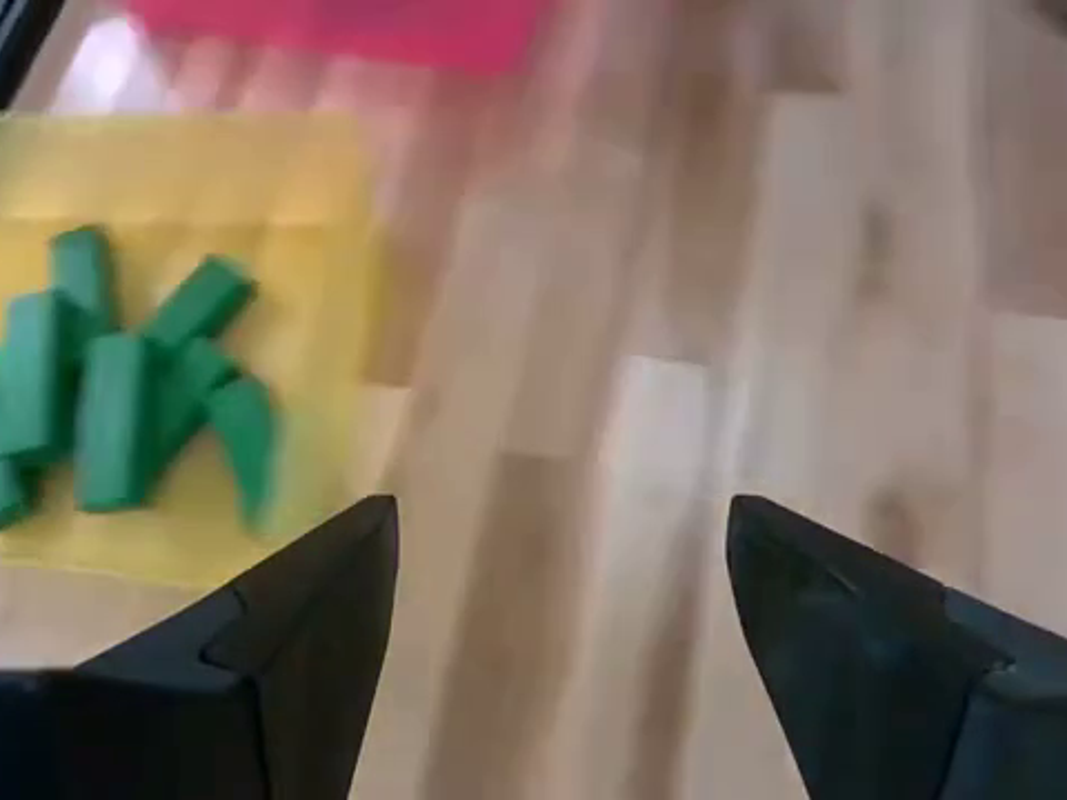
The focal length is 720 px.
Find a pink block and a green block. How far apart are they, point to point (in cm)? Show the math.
Pink block: pixel (467, 34), depth ≈ 34.3 cm
Green block: pixel (212, 296), depth ≈ 32.0 cm
Gap across the image ≈ 17.1 cm
Depth gap = 34.3 - 32.0 = 2.3 cm
Total distance = √(gap across the image² + depth gap²) = √(17.1² + 2.3²) = 17.3 cm
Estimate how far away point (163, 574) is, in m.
0.297
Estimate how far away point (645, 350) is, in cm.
30.1
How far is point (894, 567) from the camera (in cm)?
8.1
